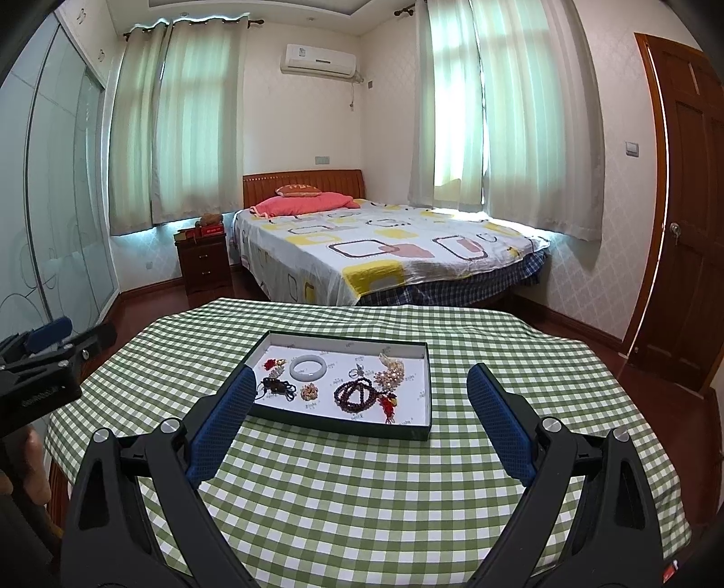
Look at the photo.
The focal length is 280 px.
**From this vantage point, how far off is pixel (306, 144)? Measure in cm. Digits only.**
264.8

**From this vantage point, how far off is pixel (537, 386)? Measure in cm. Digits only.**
42.2

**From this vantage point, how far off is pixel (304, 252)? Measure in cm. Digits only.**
101.5

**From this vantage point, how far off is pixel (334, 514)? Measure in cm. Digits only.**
24.3

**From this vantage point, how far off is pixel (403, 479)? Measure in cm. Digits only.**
28.9

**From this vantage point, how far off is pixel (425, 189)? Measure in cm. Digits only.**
219.4

